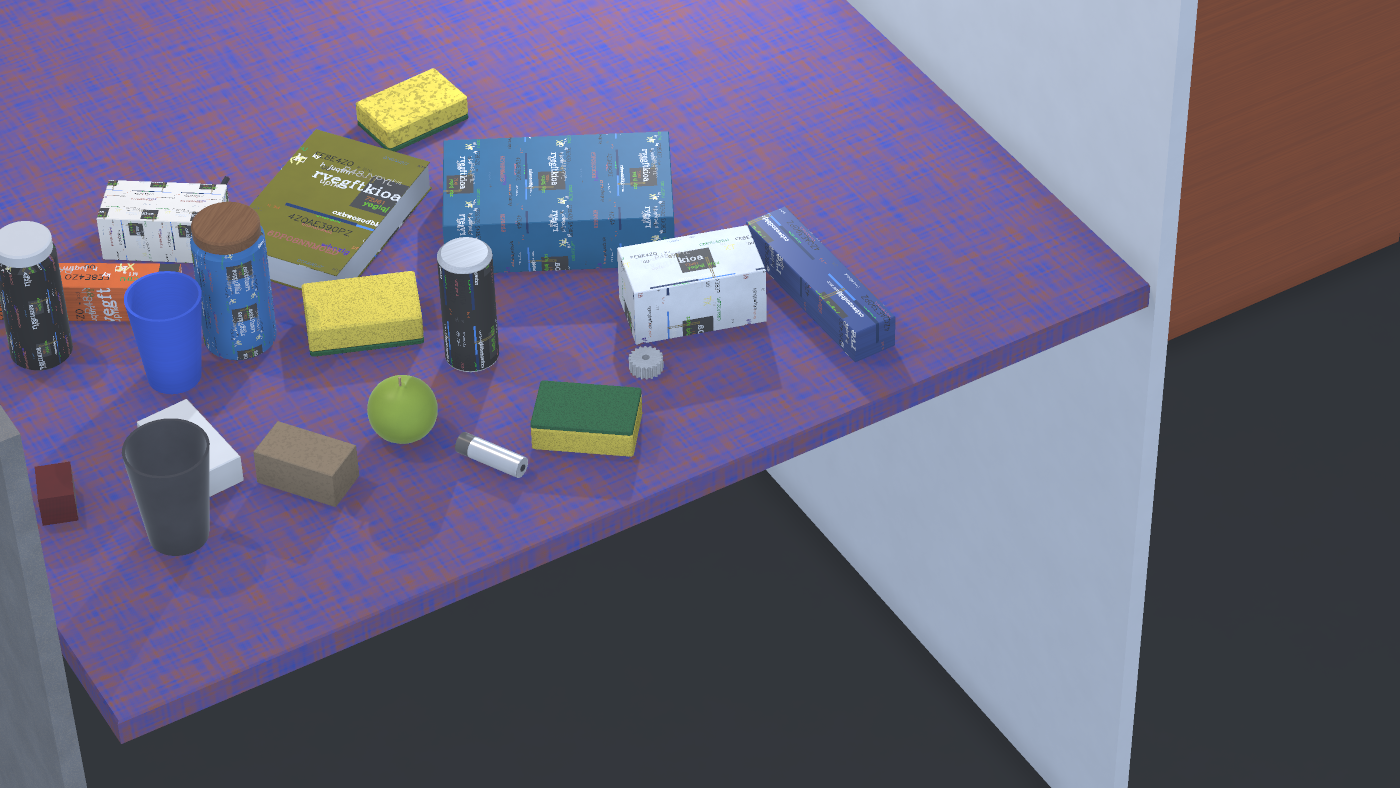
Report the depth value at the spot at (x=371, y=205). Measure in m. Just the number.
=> 3.80
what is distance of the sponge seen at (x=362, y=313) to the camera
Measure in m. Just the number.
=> 3.68
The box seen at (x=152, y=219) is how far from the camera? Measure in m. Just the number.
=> 3.76
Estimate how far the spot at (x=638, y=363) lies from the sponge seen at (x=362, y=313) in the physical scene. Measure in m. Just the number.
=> 0.28
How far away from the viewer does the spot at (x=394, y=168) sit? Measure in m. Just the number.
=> 3.84
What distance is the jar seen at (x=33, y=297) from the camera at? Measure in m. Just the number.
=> 3.60
